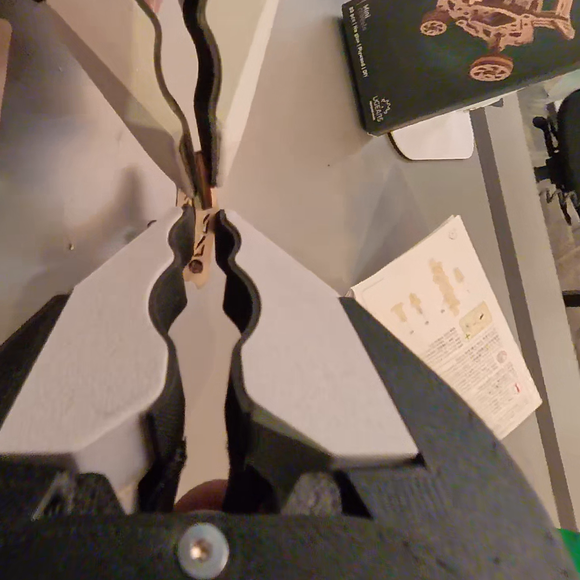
How far is the point at (479,75) from me, looking through this camera (cm)? Answer: ~27.8 cm
Compare the depth of the point at (169,519) and the point at (219,84). Which is farther? Answer: The point at (219,84)
As seen in the photo, which lies farther from the camera: the point at (522,8) or the point at (468,189)? Answer: The point at (468,189)
Which one is farther, camera-wise: the point at (246,140) or the point at (28,111)? Answer: The point at (246,140)
how far away is the point at (522,8) from the point at (219,84)
Report lengths in cm. Answer: ~23.8 cm
how far is the point at (28,111) from the point at (479,75) in real life
Report lengths in cm. Answer: ~25.6 cm
Judging from the image, how far is the point at (468,189) from the point at (246,140) (cm)? Answer: ~29.7 cm
